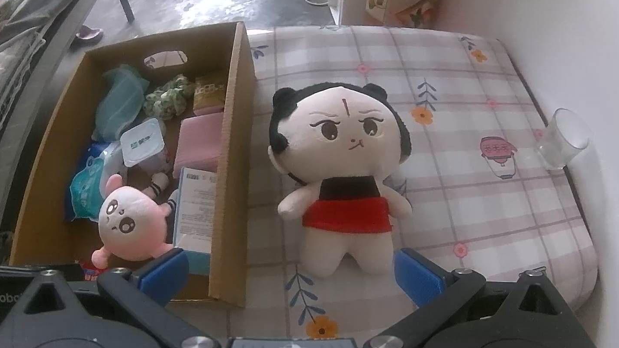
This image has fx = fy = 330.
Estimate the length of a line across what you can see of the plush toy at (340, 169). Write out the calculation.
True size ~ 19.1 cm
Opposite edges: (334, 83), (347, 252)
Apparent size = sqrt((347 - 334)**2 + (252 - 83)**2) = 169 px
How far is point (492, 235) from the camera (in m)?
0.360
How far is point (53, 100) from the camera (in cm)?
109.5
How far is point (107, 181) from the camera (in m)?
0.377
